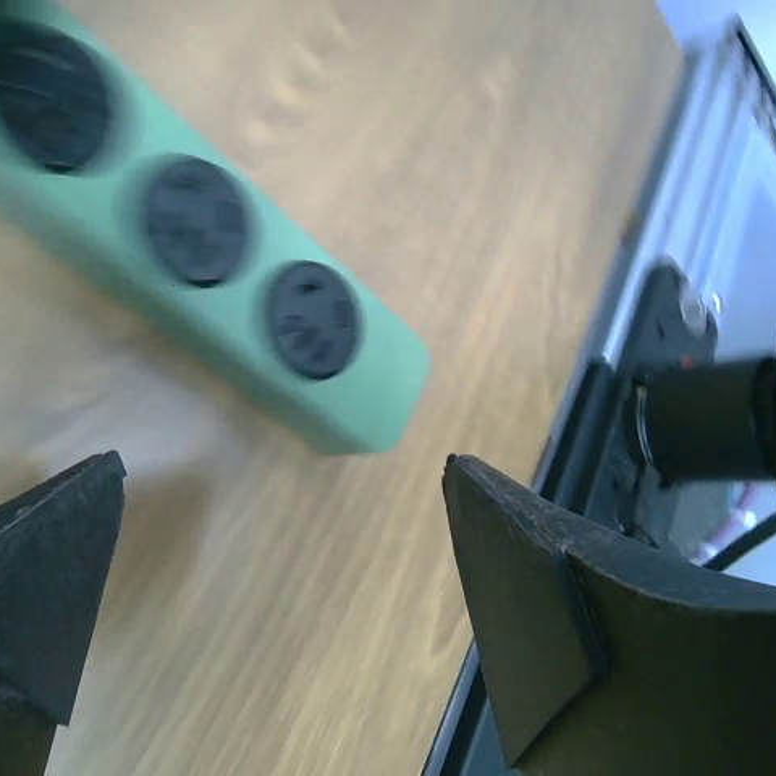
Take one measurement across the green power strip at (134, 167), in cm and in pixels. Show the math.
True size ≈ 5.1 cm
Opposite edges: (64, 260), (175, 115)
Size in the image = √((175 − 64)² + (260 − 115)²) = 183 px
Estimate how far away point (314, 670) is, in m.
0.22
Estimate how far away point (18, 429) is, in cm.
17.2
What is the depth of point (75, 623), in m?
0.12
